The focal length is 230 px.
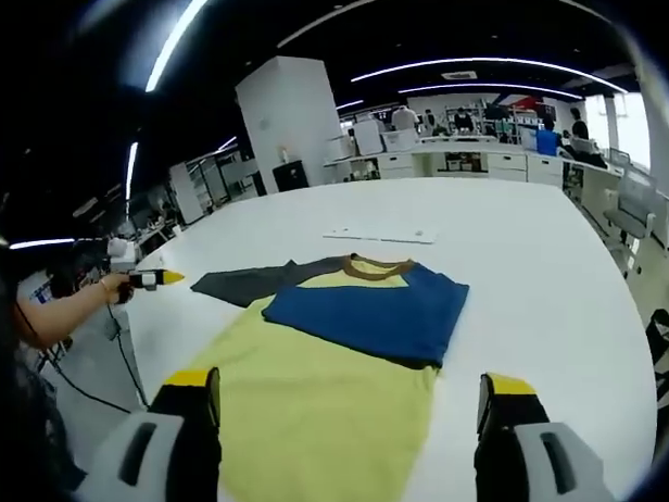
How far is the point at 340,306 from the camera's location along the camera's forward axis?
342 millimetres

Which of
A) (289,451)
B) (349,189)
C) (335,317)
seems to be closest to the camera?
(289,451)

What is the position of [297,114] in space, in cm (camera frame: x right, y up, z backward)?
(-51.6, 182.4, -264.7)

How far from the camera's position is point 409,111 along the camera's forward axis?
143.34 inches

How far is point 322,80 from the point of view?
2.905 m

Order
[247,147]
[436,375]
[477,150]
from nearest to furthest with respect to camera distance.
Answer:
[436,375] → [477,150] → [247,147]

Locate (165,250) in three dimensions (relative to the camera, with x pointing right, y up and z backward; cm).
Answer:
(-111.3, 2.6, -121.3)

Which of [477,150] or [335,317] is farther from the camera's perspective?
[477,150]

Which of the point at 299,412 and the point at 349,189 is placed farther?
the point at 349,189

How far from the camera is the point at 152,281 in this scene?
365mm

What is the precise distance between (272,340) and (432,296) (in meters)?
0.246

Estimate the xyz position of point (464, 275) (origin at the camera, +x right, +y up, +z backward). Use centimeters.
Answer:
(21.0, -3.7, -32.8)

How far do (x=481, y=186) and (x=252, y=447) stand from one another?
0.926 m

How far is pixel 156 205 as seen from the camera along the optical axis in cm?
456.1

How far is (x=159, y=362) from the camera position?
0.322 metres

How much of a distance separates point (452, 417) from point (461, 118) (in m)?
6.055

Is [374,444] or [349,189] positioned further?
[349,189]

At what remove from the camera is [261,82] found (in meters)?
2.512

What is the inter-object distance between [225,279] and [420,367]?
0.507 meters

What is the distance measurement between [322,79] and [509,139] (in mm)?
4173

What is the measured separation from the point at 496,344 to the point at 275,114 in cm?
336.2

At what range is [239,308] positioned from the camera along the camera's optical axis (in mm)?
421

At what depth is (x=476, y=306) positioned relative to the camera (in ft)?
0.864
